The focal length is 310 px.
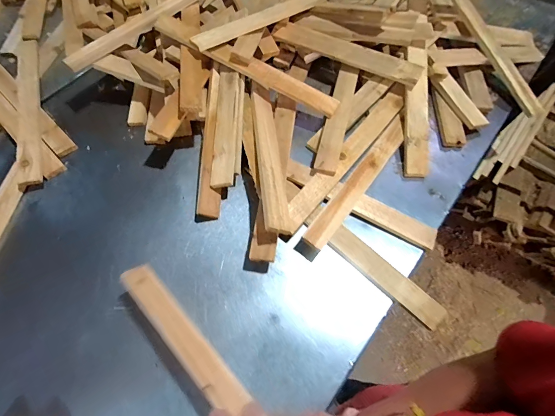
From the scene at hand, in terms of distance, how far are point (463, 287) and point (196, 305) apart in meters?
1.31

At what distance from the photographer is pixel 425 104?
31.86 inches

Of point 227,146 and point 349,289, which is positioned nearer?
point 349,289

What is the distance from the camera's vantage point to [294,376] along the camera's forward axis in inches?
22.12

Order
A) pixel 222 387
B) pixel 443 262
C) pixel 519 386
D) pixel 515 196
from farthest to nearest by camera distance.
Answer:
pixel 443 262
pixel 515 196
pixel 222 387
pixel 519 386

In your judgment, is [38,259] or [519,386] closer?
[519,386]

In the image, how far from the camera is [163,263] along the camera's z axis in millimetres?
636

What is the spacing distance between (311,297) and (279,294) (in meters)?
0.07

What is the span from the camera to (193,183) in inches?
28.71

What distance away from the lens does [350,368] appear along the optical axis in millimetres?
574

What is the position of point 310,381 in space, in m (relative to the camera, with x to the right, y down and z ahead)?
(0.057, 0.307, 0.559)

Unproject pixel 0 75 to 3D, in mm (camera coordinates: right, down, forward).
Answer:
(-785, -377, 831)

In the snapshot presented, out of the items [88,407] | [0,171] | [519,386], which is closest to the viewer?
[519,386]

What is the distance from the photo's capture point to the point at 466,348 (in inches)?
52.60

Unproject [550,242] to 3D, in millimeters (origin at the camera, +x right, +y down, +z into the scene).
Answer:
(963, 123, 1181)

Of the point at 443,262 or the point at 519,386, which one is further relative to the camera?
the point at 443,262

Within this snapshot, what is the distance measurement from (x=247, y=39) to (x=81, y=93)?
1.638ft

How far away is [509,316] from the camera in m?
1.40

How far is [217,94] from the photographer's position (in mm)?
768

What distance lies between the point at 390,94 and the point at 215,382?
0.77m

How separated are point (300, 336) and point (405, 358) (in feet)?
2.93

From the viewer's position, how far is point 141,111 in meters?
0.81

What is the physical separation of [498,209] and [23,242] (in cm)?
146.4
